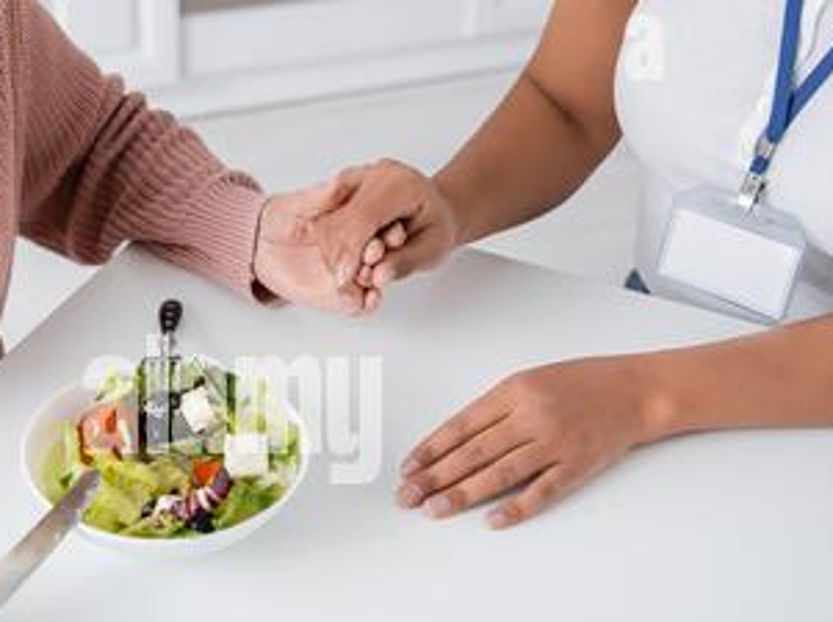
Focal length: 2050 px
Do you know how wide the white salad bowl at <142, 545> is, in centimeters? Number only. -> 15.2
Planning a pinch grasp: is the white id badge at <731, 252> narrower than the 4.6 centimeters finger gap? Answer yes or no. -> no
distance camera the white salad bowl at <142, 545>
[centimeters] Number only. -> 112.4
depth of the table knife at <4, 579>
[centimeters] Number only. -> 110.6
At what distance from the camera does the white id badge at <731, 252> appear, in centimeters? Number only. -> 142.7
